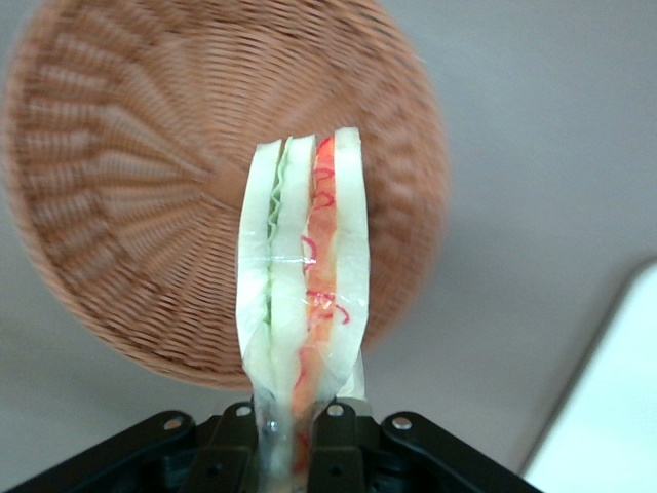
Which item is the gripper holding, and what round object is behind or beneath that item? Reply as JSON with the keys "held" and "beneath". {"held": "sandwich", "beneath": "wicker basket"}
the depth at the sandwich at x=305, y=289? ~14.0 cm
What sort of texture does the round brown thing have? It has a woven wicker texture, with strands running around its center in rings.
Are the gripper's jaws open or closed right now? Closed around an item
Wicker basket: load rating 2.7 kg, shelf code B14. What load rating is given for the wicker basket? The wicker basket's load rating is 2.7 kg.
